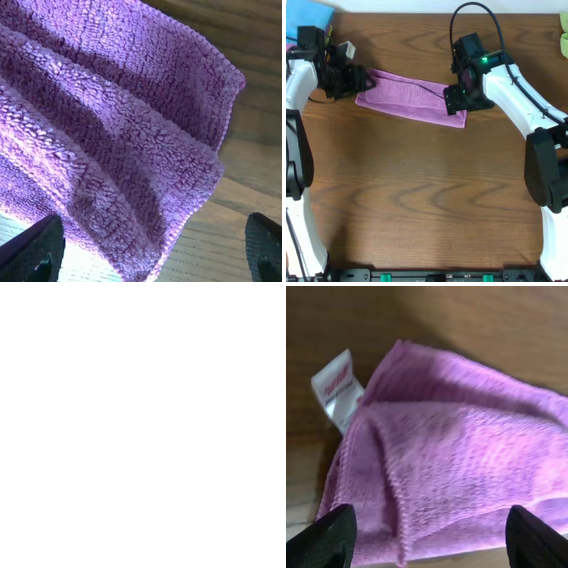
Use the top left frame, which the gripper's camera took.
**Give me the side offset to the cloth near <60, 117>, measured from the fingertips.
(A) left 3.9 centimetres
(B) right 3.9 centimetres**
(A)

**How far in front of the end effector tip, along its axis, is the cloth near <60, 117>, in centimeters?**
3.0 centimetres

